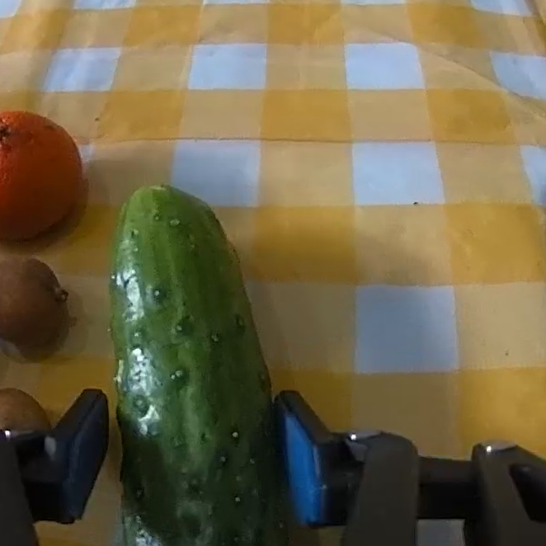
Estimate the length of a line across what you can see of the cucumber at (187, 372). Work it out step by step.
Actual size ≈ 3.4 cm
Edge pixels: (115, 377), (267, 367)
Apparent size = √((267 − 115)² + (377 − 367)²) = 152 px
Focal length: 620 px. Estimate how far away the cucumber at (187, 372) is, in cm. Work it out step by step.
Distance = focal length × actual size ÷ apparent size = 620 × 3.4 ÷ 152 = 13.9 cm
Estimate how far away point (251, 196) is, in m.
0.206
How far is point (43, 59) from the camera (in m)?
0.258
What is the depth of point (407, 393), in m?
0.164
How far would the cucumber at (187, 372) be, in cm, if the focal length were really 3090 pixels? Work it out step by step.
Distance = focal length × actual size ÷ apparent size = 3090 × 3.4 ÷ 152 = 69.1 cm
